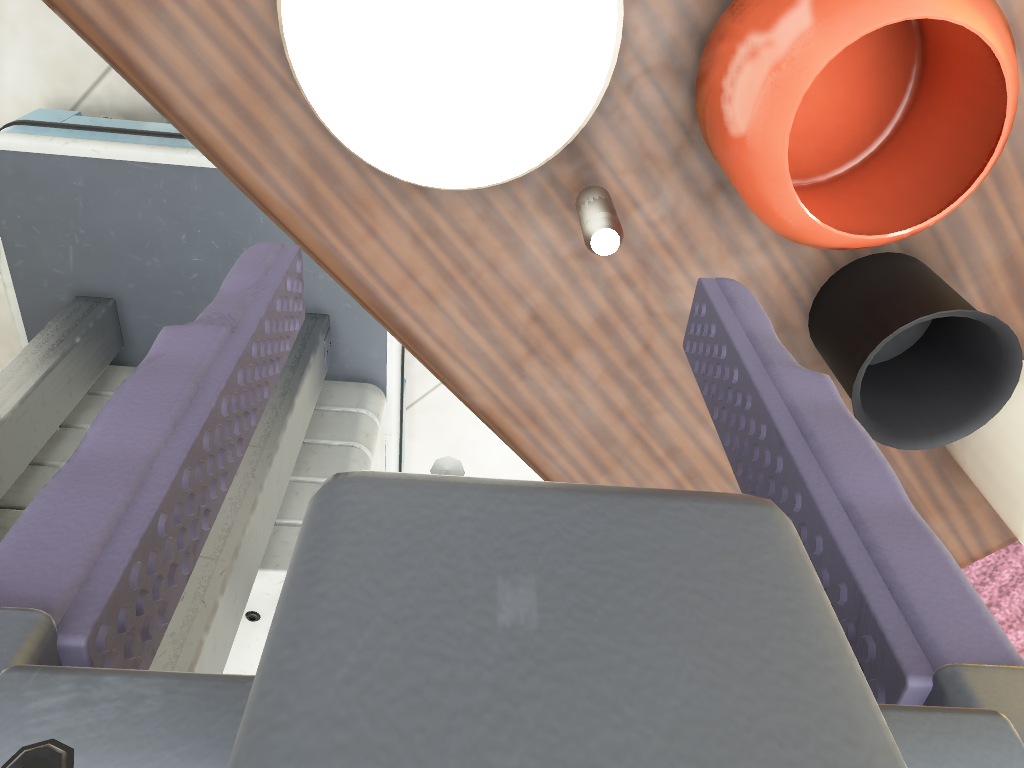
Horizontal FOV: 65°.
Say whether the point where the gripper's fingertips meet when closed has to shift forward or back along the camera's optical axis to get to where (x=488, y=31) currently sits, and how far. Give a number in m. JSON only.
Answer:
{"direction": "forward", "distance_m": 0.258}

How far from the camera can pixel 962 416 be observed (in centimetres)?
50.4

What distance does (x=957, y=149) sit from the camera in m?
0.428

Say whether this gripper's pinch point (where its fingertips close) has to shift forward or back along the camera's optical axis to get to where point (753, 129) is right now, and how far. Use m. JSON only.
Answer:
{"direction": "forward", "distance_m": 0.214}

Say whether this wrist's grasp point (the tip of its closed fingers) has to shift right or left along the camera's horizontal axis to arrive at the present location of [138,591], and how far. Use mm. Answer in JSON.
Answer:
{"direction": "left", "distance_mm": 39}

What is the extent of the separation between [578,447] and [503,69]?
293 mm

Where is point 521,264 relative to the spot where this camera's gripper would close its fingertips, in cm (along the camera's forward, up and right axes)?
(36.9, 6.2, 0.9)

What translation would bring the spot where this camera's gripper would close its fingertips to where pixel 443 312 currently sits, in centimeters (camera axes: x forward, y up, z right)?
(38.7, 3.2, -4.5)

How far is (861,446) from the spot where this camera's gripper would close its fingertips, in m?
0.079

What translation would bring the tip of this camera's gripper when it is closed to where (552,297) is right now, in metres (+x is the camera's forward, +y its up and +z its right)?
(0.382, 0.041, 0.031)

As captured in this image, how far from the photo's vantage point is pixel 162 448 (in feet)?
0.333

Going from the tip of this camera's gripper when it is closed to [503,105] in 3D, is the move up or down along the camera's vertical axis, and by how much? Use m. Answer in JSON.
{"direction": "up", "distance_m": 0.138}

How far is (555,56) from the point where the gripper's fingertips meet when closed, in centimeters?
31.0

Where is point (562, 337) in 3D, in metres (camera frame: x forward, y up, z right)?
(0.567, 0.033, 0.036)

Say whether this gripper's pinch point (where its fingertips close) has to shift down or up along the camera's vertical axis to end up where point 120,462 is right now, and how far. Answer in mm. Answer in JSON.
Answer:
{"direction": "down", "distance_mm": 28}

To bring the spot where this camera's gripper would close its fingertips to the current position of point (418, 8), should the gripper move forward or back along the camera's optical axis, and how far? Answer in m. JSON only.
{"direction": "forward", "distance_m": 0.251}

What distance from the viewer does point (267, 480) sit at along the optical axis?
83.4 cm

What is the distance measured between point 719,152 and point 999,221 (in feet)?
0.755

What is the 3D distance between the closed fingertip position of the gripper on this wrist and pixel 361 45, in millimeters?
317
